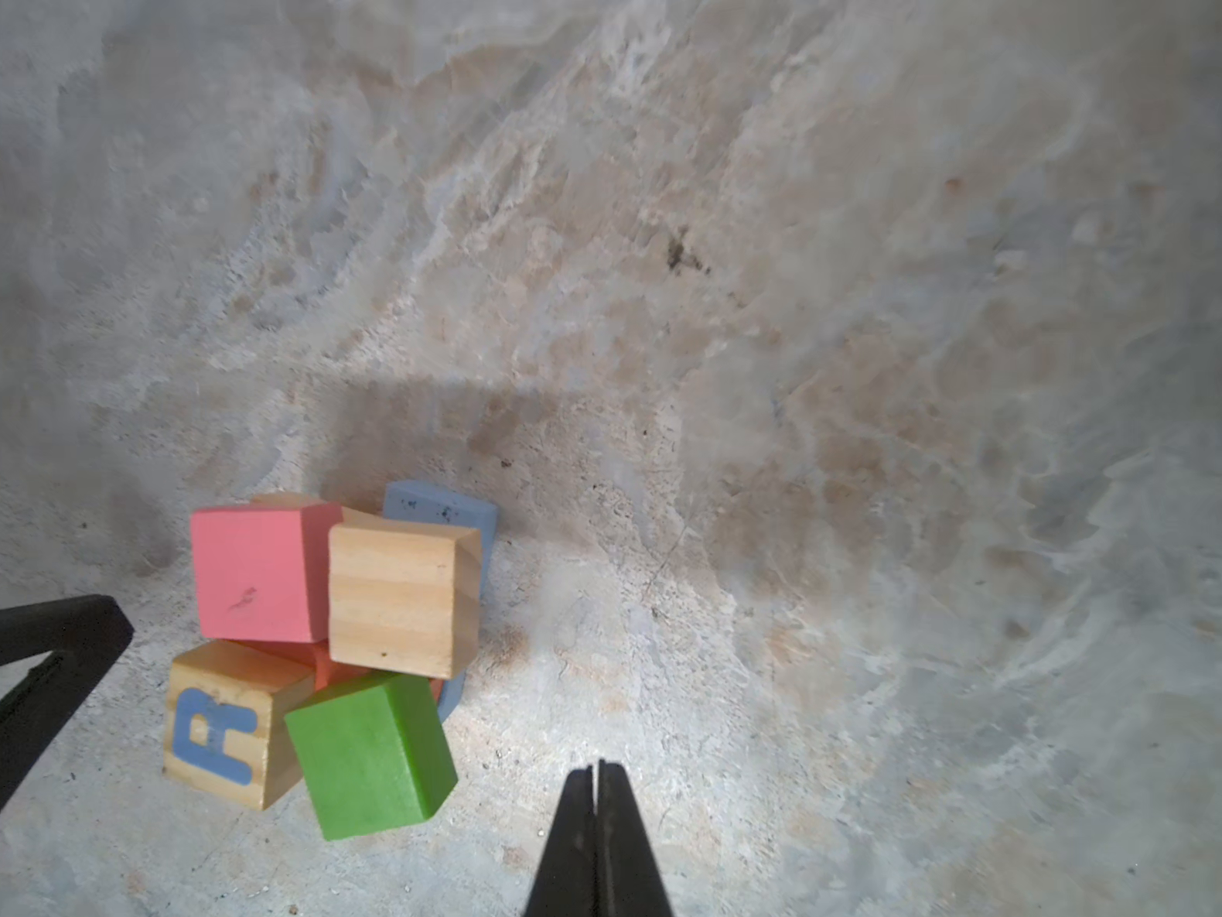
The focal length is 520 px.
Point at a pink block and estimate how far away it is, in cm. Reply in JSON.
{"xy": [257, 546], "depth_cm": 12.0}
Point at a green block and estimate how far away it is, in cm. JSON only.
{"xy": [366, 730], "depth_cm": 11.8}
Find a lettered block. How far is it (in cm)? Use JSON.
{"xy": [237, 688], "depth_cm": 12.5}
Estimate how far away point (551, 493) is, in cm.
15.1
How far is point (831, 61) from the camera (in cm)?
12.6
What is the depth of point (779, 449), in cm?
13.8
